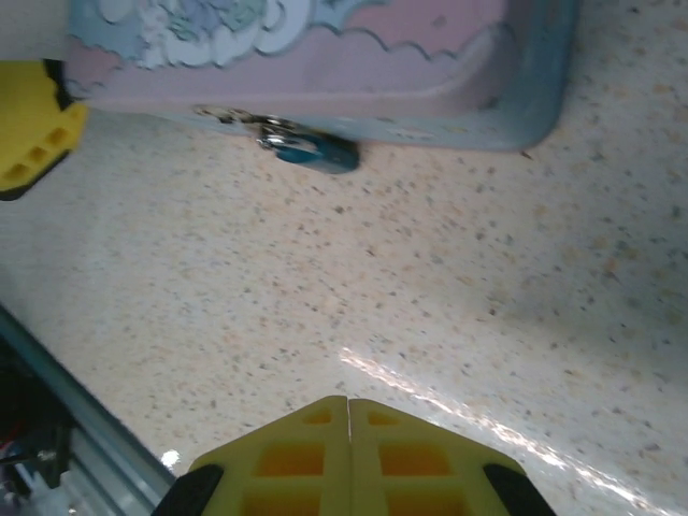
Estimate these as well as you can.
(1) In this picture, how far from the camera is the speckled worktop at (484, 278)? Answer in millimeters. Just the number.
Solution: 149
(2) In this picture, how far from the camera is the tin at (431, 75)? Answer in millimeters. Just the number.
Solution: 80
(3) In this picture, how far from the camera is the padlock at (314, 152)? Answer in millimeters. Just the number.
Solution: 156
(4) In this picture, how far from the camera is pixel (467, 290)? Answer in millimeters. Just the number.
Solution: 153
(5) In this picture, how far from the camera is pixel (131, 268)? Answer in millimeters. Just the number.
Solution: 285
